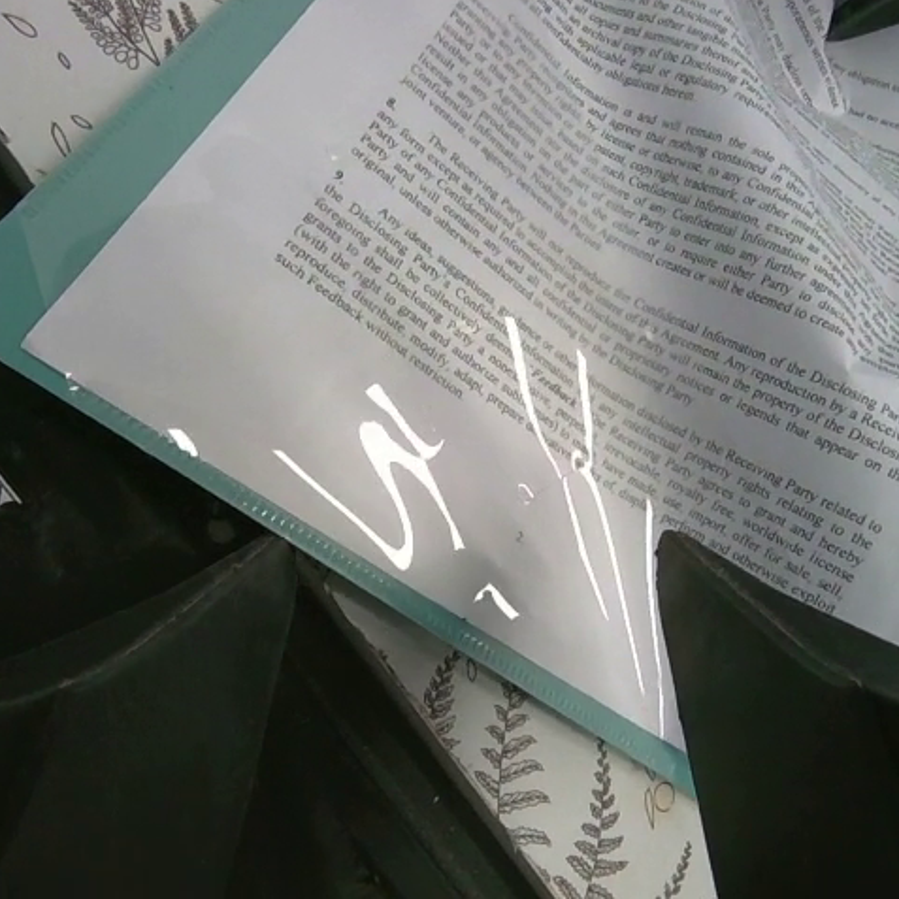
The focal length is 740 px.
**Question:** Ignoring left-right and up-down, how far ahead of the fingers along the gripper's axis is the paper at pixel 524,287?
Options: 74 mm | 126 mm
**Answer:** 74 mm

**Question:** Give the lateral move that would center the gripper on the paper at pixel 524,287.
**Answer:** 12 mm to the right

